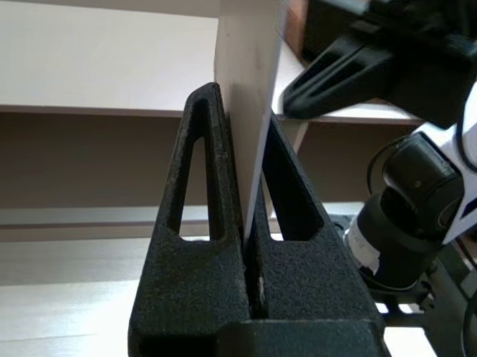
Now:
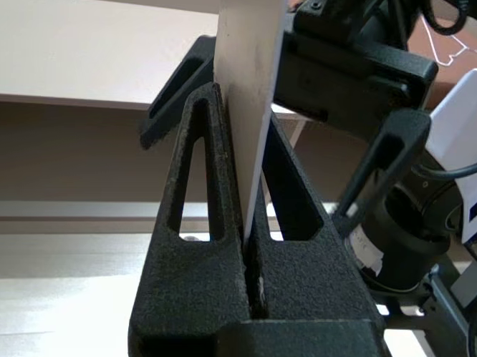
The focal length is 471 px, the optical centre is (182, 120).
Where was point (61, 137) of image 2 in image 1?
[69, 145]
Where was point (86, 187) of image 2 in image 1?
[94, 193]
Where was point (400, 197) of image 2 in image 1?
[394, 196]
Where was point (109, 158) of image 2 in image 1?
[117, 164]
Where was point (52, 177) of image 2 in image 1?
[61, 184]
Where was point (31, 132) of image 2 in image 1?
[39, 141]
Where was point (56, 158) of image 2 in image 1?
[64, 165]
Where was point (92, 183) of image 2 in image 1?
[100, 189]
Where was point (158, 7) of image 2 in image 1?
[161, 13]
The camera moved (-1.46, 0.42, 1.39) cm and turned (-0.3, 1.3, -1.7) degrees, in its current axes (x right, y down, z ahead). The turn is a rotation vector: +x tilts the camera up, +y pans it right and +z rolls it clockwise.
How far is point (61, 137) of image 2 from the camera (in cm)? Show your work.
Match in image 1: (69, 145)
Lens distortion: small
With the camera's turn undone = (69, 145) rotated by (0.3, -1.3, 1.7) degrees = (57, 139)
Shift in x = 57 − 61 = -4 px, too small to triangulate
Estimated depth ≈ 130.4 cm
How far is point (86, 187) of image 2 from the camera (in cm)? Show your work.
Match in image 1: (94, 193)
Lens distortion: small
With the camera's turn undone = (94, 193) rotated by (0.3, -1.3, 1.7) degrees = (81, 188)
Shift in x = 81 − 86 = -5 px, too small to triangulate
Estimated depth ≈ 118.6 cm
